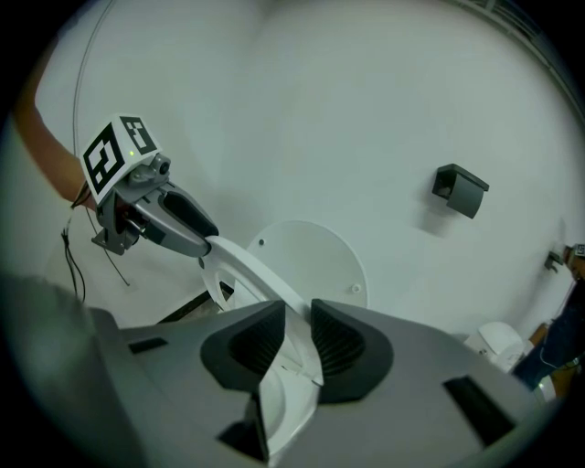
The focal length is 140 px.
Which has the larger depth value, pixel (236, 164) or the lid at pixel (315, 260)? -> Pixel (236, 164).
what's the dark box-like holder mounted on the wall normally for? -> holding toilet paper
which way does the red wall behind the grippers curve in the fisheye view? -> the wall isn't red, it's whitish
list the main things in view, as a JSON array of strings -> ["near gripper", "second gripper with marker cube", "white curved seat", "round white lid", "wall-mounted holder", "person's arm", "cables", "wall"]
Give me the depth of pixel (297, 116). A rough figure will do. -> ~482 millimeters.
